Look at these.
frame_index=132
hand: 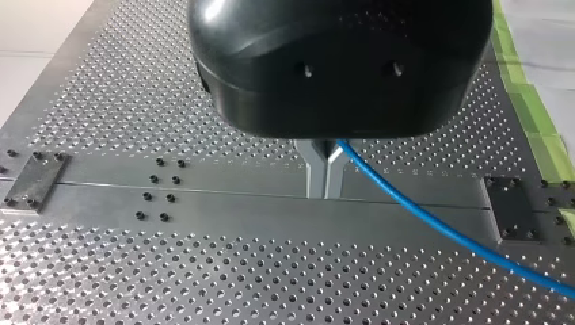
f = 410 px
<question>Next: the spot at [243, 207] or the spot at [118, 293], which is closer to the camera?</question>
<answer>The spot at [118, 293]</answer>
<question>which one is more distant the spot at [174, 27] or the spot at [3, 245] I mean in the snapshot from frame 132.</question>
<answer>The spot at [174, 27]</answer>
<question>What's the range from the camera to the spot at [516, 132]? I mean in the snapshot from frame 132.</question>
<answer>About 62.6 cm</answer>
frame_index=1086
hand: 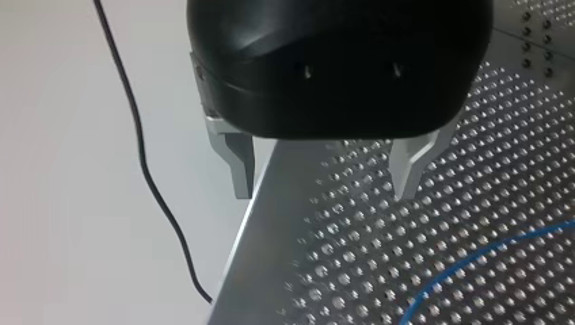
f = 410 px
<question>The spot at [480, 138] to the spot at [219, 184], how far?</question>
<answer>About 28.2 cm</answer>
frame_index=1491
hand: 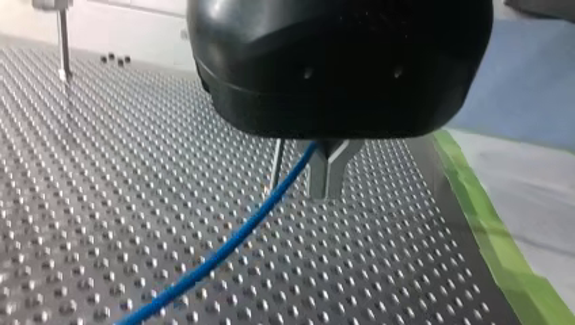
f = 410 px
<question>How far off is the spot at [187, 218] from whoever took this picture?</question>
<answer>About 33.9 cm</answer>
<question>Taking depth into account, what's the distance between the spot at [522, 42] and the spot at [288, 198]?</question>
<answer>About 95.1 cm</answer>
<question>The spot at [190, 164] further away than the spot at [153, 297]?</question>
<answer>Yes</answer>
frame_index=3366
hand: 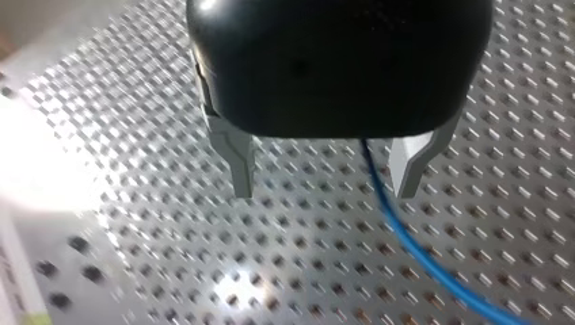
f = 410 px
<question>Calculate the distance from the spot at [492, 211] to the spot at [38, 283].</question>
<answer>About 33.5 cm</answer>
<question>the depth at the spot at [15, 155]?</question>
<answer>About 38.6 cm</answer>
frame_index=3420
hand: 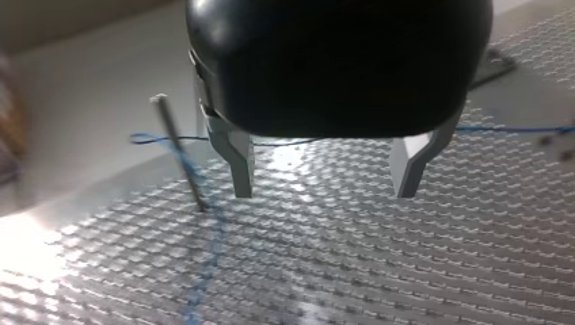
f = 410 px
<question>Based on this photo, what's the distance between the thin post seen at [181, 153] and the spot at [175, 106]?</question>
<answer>About 144.3 cm</answer>
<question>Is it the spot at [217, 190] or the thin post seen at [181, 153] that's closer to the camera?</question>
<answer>The thin post seen at [181, 153]</answer>
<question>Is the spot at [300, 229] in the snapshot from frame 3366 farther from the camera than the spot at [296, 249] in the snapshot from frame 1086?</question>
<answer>No</answer>
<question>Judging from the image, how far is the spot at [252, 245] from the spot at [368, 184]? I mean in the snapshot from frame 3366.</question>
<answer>About 9.3 cm</answer>
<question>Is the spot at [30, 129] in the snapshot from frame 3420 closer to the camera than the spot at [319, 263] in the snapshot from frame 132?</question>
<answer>No</answer>
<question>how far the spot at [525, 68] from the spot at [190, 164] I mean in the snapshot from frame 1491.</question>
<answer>About 90.4 cm</answer>
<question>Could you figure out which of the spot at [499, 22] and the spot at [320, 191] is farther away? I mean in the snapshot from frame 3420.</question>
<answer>The spot at [499, 22]</answer>
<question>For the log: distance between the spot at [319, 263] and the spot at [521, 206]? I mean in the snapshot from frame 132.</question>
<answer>About 27.7 cm</answer>
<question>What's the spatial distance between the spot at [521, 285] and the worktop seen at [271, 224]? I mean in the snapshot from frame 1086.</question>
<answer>About 23.4 cm</answer>
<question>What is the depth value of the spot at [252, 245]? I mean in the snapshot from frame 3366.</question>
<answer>About 29.3 cm</answer>
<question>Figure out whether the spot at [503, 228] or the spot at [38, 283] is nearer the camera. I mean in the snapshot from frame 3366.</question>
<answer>The spot at [503, 228]</answer>
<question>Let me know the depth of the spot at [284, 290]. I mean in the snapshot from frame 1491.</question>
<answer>About 28.3 cm</answer>
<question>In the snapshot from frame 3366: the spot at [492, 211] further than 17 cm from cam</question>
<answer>Yes</answer>
